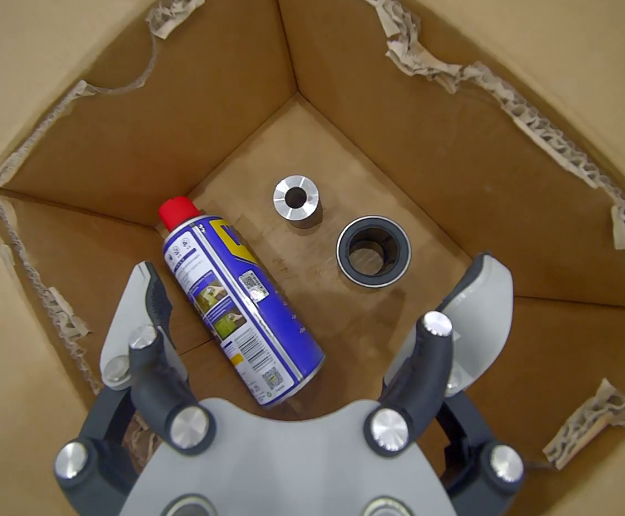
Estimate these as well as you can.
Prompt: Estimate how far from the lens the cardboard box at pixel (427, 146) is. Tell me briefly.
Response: Its depth is about 17.2 cm.

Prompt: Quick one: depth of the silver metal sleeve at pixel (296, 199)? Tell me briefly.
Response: Estimated at 22.7 cm.

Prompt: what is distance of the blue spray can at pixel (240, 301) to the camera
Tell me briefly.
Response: Approximately 20.1 cm.

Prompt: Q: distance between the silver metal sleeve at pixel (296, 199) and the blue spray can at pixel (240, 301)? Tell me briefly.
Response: roughly 9.6 cm

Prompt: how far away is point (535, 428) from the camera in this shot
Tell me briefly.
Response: Looks like 12.2 cm.

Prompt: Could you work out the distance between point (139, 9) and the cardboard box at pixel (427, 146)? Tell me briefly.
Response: It comes to 18.8 cm.

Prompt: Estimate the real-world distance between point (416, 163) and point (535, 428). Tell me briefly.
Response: roughly 17.3 cm

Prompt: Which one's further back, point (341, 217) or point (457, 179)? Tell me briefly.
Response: Point (341, 217) is the more distant one.

